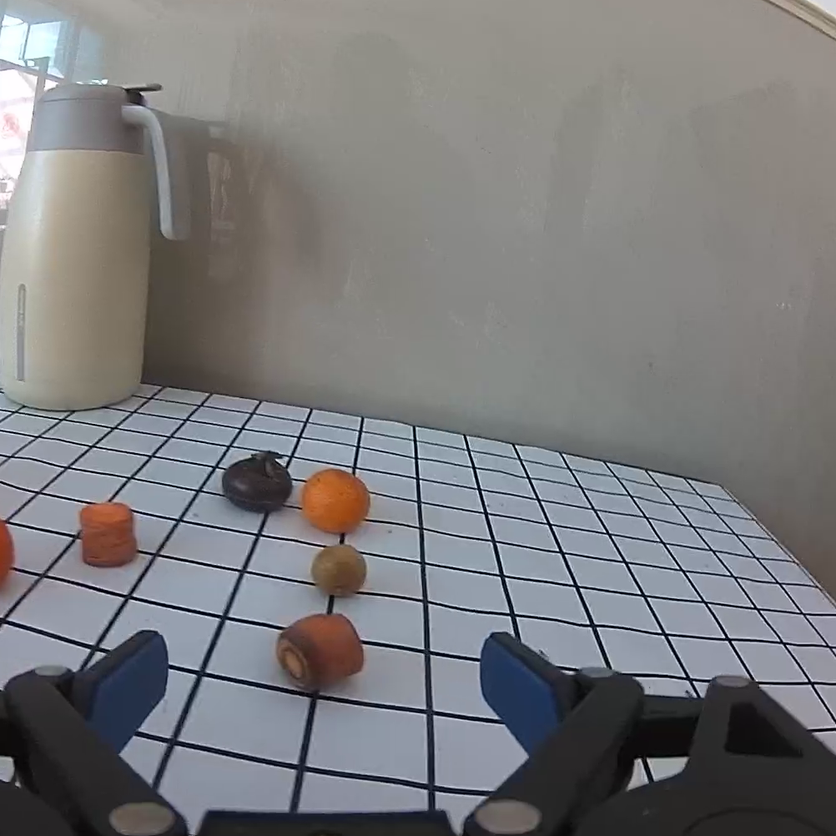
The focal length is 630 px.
Tapping the upright carrot chunk on its left side as the camera sees it: will that move the upright carrot chunk away from the dark mangosteen?
No.
Which is nearer the right edge of the frame, the upright carrot chunk or the dark mangosteen?
The dark mangosteen.
